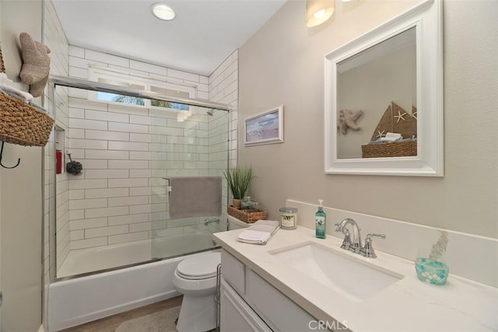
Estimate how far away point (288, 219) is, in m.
1.298
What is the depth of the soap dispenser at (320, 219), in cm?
113.7
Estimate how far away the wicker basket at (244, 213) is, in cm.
162.4
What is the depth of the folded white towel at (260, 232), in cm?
114.6
